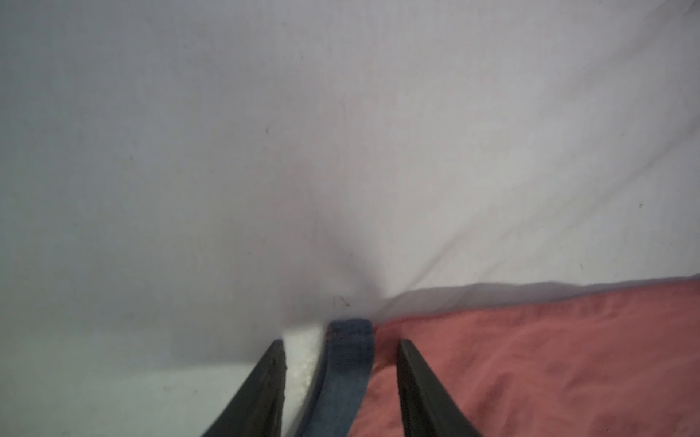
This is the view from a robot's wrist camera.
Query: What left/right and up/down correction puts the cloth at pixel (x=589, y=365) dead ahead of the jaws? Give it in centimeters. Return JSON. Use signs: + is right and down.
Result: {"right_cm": 12.7, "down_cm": 3.3}
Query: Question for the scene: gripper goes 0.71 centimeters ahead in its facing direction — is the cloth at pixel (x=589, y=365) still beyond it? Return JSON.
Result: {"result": true}
